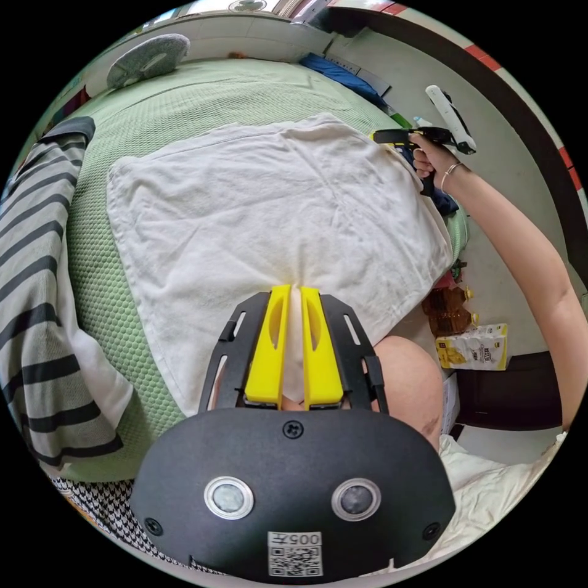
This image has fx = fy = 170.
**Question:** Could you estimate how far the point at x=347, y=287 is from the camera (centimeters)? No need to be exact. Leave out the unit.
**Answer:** 22

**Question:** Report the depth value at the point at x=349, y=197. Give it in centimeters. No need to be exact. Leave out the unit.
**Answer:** 25

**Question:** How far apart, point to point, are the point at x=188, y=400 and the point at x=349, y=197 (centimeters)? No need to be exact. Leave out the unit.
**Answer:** 36

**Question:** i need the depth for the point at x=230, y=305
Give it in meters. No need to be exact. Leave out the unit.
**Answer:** 0.17

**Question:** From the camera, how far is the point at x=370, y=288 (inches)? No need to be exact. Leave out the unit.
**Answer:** 9

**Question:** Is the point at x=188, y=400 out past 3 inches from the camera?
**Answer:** yes

